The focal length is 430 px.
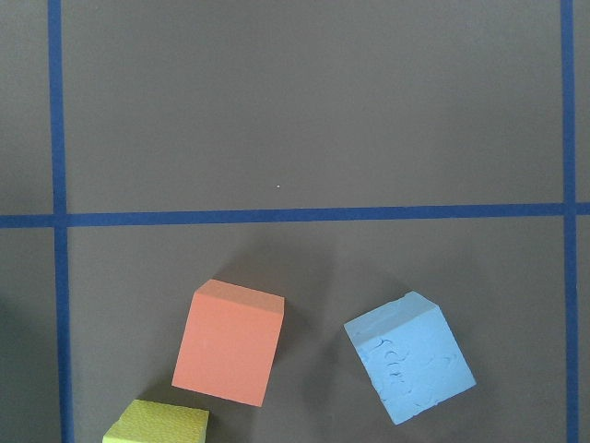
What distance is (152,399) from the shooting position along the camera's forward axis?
33.5 cm

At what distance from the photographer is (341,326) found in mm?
338

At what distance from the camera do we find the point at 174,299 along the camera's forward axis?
334mm

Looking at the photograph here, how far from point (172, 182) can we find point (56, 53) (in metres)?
0.132

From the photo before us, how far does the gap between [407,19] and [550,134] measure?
0.145 meters

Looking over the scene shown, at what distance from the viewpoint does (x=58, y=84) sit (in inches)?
12.89

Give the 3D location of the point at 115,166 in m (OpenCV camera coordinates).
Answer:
(-0.138, -0.044, 0.330)

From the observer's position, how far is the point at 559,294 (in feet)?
1.121

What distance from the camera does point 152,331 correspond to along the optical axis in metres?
0.334

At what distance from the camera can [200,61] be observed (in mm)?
330

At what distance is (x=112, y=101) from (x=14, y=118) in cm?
7.7

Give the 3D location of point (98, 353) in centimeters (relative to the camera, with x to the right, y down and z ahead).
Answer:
(-15.3, 10.2, 33.3)

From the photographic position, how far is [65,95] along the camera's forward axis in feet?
1.075

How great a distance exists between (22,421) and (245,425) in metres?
0.174

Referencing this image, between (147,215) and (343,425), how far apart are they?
0.226m

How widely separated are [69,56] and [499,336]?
0.401 metres

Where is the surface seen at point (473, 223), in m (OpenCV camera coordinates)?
(0.141, 0.000, 0.338)

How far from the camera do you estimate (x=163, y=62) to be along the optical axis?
0.329 m
